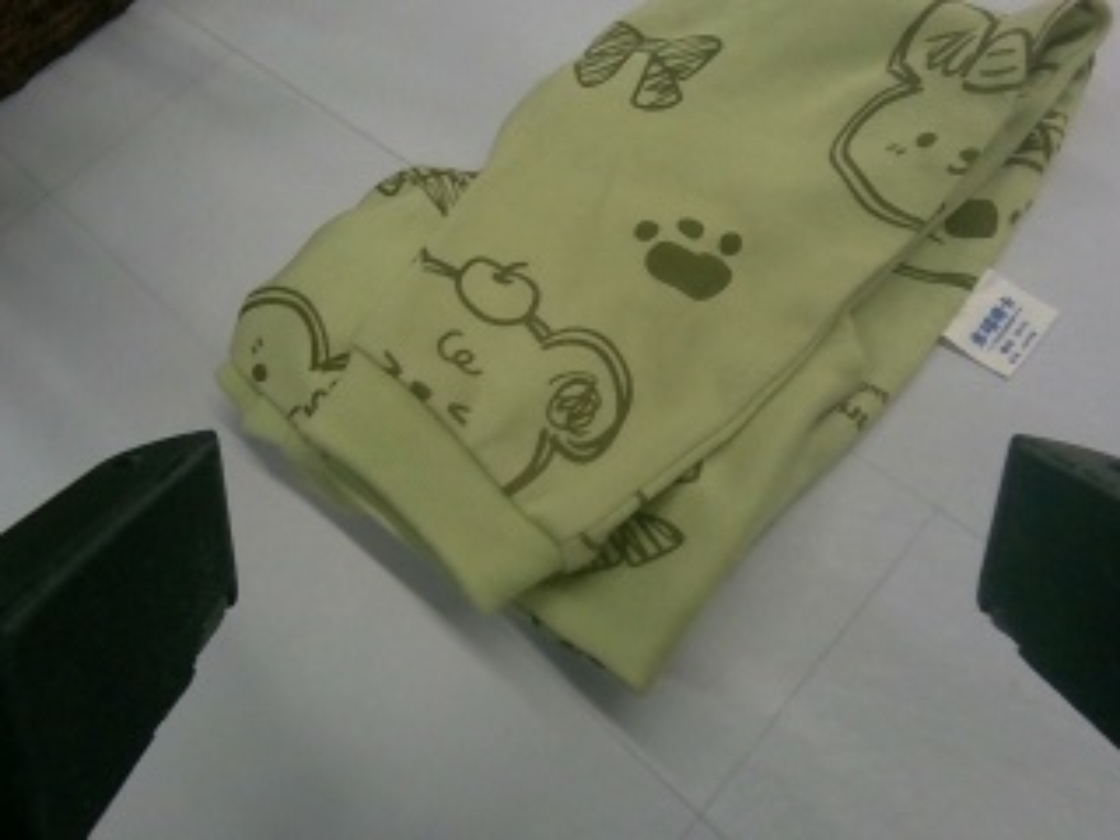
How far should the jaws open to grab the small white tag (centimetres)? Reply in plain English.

I'd put it at 2.0 cm.

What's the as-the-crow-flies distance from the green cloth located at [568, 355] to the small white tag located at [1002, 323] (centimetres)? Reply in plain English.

I'd say 11.8 cm.

